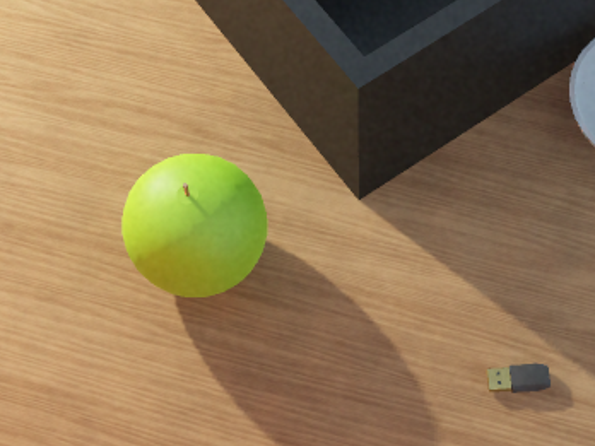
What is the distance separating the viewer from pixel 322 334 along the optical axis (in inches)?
29.08

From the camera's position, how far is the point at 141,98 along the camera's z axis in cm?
81.1

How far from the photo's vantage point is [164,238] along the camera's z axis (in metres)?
0.696

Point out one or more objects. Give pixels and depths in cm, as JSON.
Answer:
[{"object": "plug", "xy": [518, 378], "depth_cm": 71.4}]

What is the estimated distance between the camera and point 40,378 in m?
0.734

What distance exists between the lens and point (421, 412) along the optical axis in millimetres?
716

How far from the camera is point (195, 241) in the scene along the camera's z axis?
0.694 m
